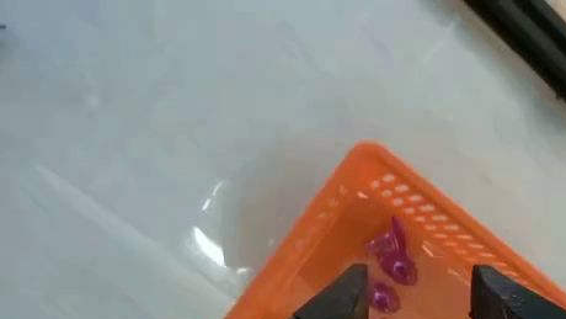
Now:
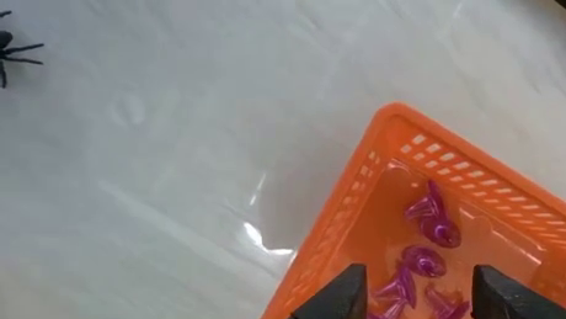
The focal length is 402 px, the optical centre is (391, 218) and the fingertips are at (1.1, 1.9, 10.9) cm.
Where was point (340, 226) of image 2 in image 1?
[300, 251]
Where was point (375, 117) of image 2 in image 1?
[350, 153]
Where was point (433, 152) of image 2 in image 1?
[401, 191]
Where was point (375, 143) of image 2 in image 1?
[346, 177]
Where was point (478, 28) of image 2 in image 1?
[454, 78]
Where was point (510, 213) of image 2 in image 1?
[466, 258]
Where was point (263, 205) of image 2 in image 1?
[224, 219]
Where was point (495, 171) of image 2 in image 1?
[458, 218]
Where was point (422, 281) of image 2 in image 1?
[375, 315]
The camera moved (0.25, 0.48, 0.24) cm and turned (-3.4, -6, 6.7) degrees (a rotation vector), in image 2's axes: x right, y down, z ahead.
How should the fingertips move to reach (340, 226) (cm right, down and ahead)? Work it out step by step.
Match in image 1: (300, 251)
Lens distortion: small
With the camera's turn undone = (300, 251) rotated by (3.4, 6, -6.7) degrees = (347, 234)
Parallax in y = 234 - 226 = 8 px, too small to triangulate
Depth by eye ≈ 18.6 cm
Right of the camera = (x - centre x) · depth / focal length = (340 - 391) · 18.6 / 402 = -2.4 cm
Down from the camera = (y - centre y) · depth / focal length = (226 - 218) · 18.6 / 402 = 0.4 cm
Offset = (right, down, depth) - fingertips = (-2.4, 0.4, 18.6) - (1.1, 1.9, 10.9) = (-3.5, -1.5, 7.7) cm
Would the fingertips close on that exact spot? no
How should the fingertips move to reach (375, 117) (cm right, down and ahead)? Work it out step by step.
Match in image 1: (350, 153)
Lens distortion: small
With the camera's turn undone = (350, 153) rotated by (3.4, 6, -6.7) degrees = (383, 132)
Parallax in y = 132 - 117 = 15 px
Pixels from centre = 132 - 218 = -86 px
Depth = (focal length · move down - pixels from centre · move ahead) / parallax = (402 · 0.48 - (-86) · 0.24) / 15 = (192.96 - (-20.64)) / 15 = 213.6 / 15 = 14.2 cm
Right of the camera = (x - centre x) · depth / focal length = (375 - 391) · 14.2 / 402 = -0.6 cm
Down from the camera = (y - centre y) · depth / focal length = (117 - 218) · 14.2 / 402 = -3.6 cm
Offset = (right, down, depth) - fingertips = (-0.6, -3.6, 14.2) - (1.1, 1.9, 10.9) = (-1.7, -5.5, 3.3) cm
Would the fingertips close on that exact spot? no
